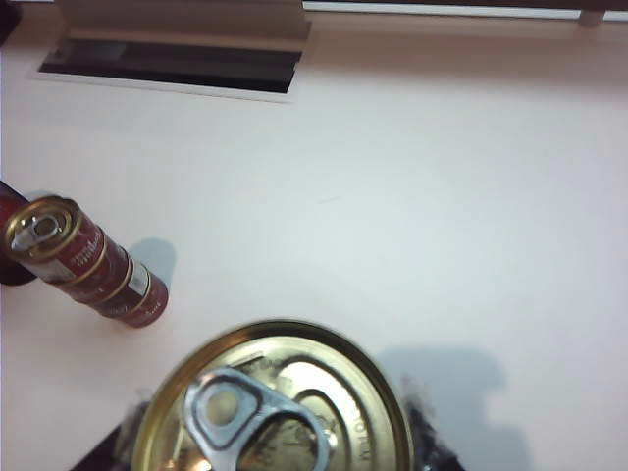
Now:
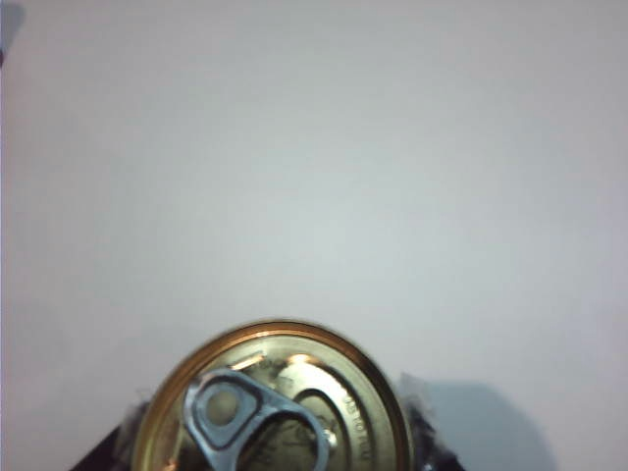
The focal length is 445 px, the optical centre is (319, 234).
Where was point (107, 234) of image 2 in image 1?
hidden
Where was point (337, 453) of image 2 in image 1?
moved
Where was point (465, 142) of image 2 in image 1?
[447, 401]
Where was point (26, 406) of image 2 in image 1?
out of view
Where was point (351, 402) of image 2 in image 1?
moved
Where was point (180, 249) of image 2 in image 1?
hidden
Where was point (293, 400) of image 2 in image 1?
moved
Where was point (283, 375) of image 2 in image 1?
moved
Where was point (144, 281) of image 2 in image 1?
out of view
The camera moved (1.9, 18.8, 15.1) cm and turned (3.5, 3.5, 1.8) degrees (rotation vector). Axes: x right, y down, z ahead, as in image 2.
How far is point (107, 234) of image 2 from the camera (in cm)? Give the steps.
Match in image 1: hidden, so can't triangulate
Estimated depth ≈ 19.2 cm
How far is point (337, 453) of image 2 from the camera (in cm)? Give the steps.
Match in image 1: it moved, so can't triangulate
Estimated depth ≈ 8.7 cm
